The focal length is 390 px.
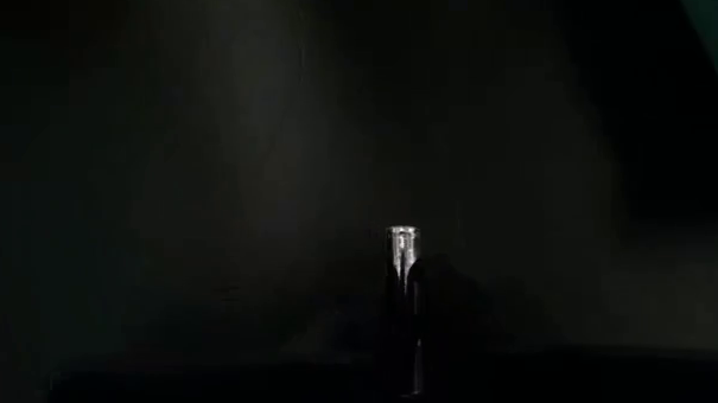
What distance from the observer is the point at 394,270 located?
103 millimetres

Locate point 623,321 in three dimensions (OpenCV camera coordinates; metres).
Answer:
(0.071, 0.032, 0.103)

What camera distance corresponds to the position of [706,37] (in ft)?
0.394

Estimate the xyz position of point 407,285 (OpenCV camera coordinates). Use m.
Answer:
(0.013, 0.022, 0.103)

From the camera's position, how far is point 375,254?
0.103 m

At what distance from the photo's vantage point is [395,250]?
0.102m

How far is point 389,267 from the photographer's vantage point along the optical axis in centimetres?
10.3

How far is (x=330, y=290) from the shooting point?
10.2 centimetres

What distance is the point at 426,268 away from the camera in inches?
3.85

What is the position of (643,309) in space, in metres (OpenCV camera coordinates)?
(0.077, 0.029, 0.104)

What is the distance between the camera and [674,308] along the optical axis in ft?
0.343

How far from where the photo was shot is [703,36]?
0.120 m
